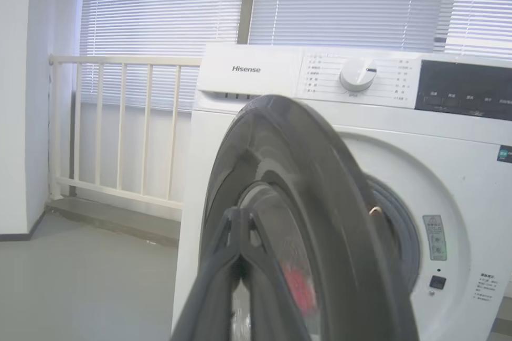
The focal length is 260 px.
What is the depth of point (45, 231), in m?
1.457
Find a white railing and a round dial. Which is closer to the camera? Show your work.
White railing: pixel (149, 61), depth: about 130.9 cm
Round dial: pixel (359, 70), depth: about 39.6 cm
Depths: 39.6 < 130.9
Answer: round dial
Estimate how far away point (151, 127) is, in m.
1.403
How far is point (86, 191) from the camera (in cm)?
167.8
